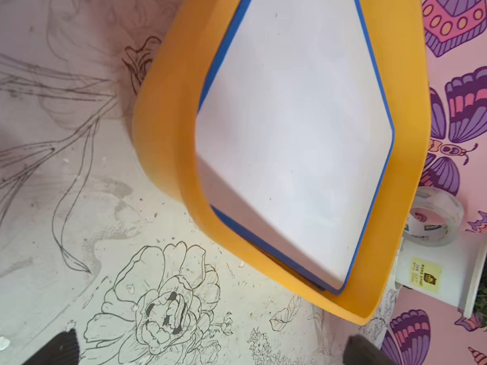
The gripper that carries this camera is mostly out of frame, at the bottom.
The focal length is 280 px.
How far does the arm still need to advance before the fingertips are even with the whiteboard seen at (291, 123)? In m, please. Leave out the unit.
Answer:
0.143
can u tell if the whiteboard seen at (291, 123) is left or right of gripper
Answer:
right
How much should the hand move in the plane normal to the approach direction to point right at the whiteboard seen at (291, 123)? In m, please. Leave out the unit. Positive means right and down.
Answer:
0.059, -0.039
